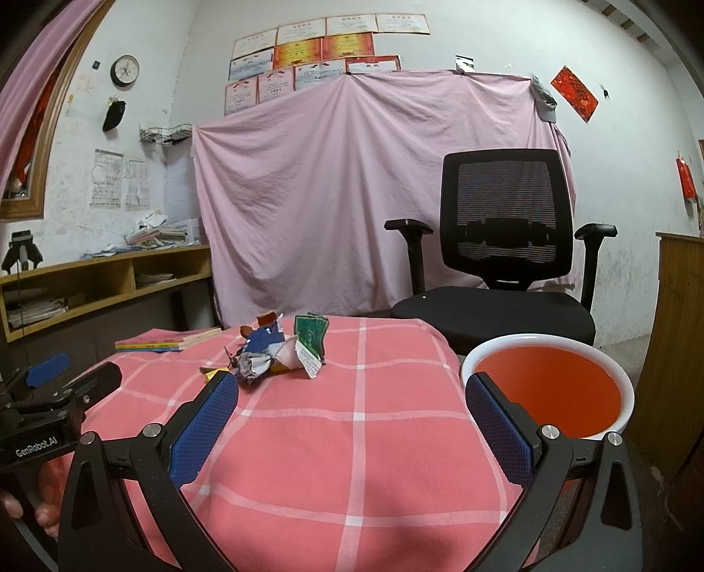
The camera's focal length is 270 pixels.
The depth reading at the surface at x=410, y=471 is 15.6 cm.
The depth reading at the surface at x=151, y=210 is 112.2 cm.
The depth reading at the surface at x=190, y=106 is 110.4 cm.
